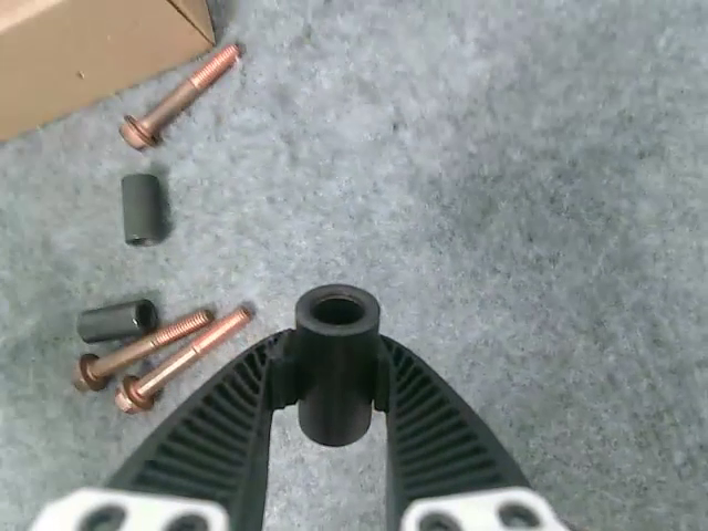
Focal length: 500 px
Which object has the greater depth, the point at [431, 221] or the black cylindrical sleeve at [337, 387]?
the point at [431, 221]

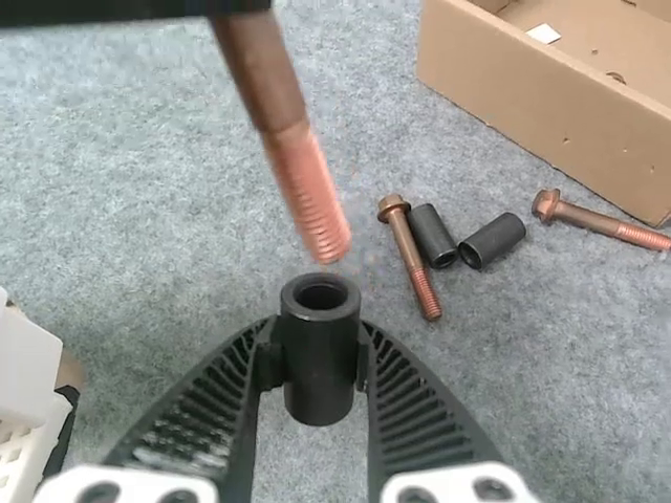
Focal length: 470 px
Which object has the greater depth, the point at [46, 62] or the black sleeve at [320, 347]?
the point at [46, 62]

